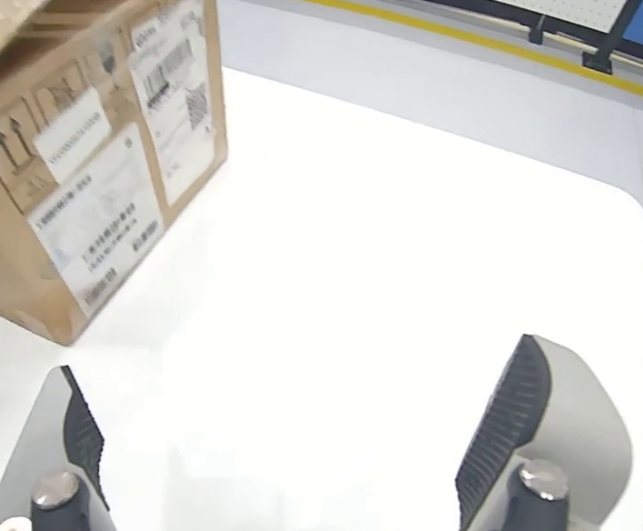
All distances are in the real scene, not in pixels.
line length the spot at (12,436) to the spot at (204,509): 130 mm
the spot at (536,46) depth: 2099 mm
the spot at (430,510) or the spot at (507,185) farther away: the spot at (507,185)
range the spot at (536,46) to the spot at (513,417): 2444 mm
lens-to-spot at (12,436) distance: 252 mm
nearest pick (the spot at (513,417), the spot at (602,149)): the spot at (513,417)
